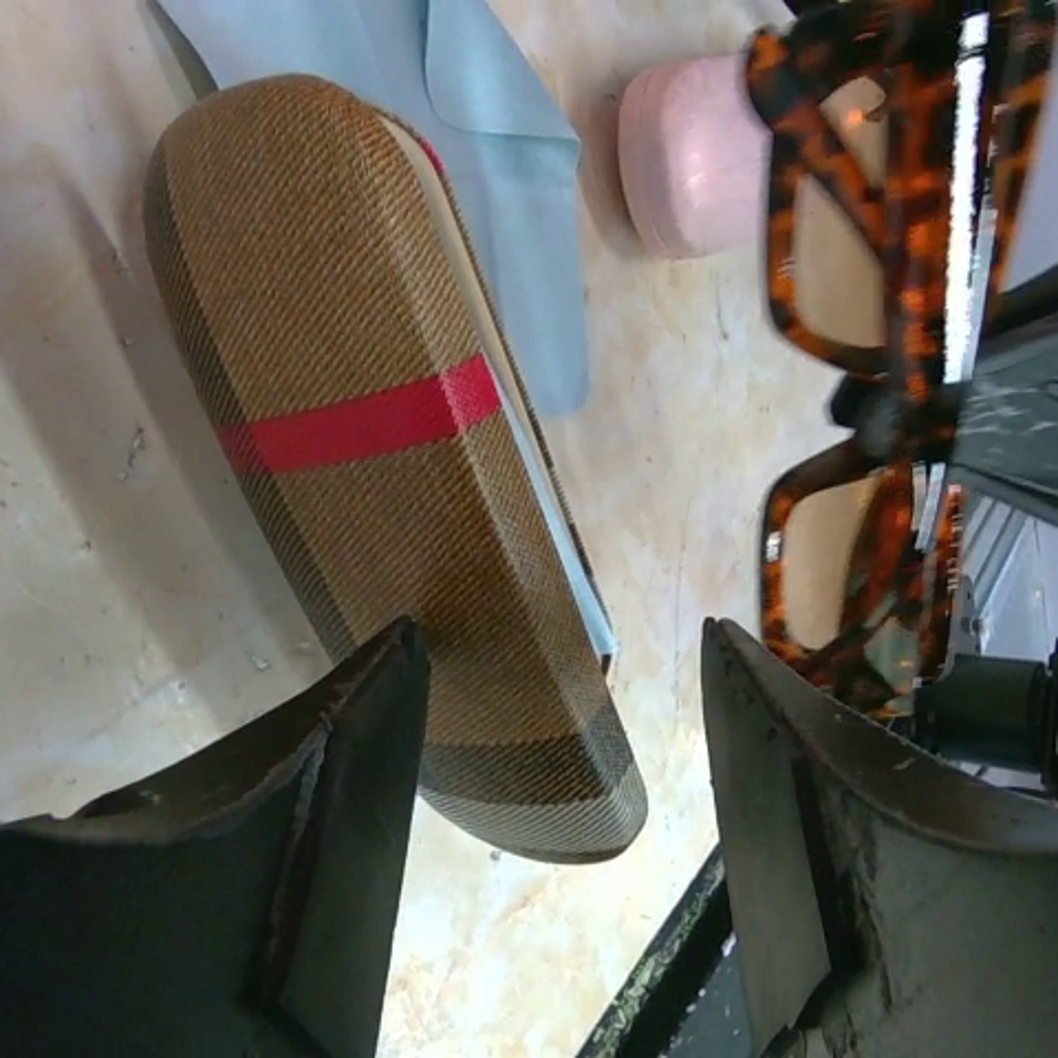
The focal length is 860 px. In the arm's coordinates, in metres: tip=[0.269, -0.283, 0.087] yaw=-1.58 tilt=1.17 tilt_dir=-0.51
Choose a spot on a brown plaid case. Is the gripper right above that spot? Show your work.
Brown plaid case: pixel (320, 285)
Where the gripper would land: (552, 640)
Gap right in the picture ≈ -0.039 m
Gap up in the picture ≈ 0.058 m
Picture right, in the arm's axes = (cos(yaw), sin(yaw)) = (cos(-1.58), sin(-1.58)) = (-0.009, -1.000)
Picture up, in the arm's axes = (-sin(yaw), cos(yaw)) = (1.000, -0.009)
Move = gap right * picture right + gap up * picture up = -0.039 * (-0.009, -1.000) + 0.058 * (1.000, -0.009) = (0.058, 0.038) m
Goal = tip + move = (0.269, -0.283) + (0.058, 0.038) = (0.327, -0.245) m
Length of the move = sqrt(0.058^2 + 0.038^2) = 0.069 m
Lined up (within 0.02 m)? 0.069 >= 0.02, so no
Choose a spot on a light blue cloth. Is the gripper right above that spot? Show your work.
Light blue cloth: pixel (448, 71)
Where the gripper would land: (552, 640)
Gap right in the picture ≈ 0.026 m (as if seen from straight overhead; perspective puts the point's pixel left of the landing spot)
Gap up in the picture ≈ 0.142 m
Picture right, in the arm's axes = (cos(yaw), sin(yaw)) = (cos(-1.58), sin(-1.58)) = (-0.009, -1.000)
Picture up, in the arm's axes = (-sin(yaw), cos(yaw)) = (1.000, -0.009)
Move = gap right * picture right + gap up * picture up = 0.026 * (-0.009, -1.000) + 0.142 * (1.000, -0.009) = (0.142, -0.027) m
Goal = tip + move = (0.269, -0.283) + (0.142, -0.027) = (0.411, -0.310) m
Length of the move = sqrt(0.142^2 + (-0.027)^2) = 0.145 m
Lined up (within 0.02 m)? 0.145 >= 0.02, so no
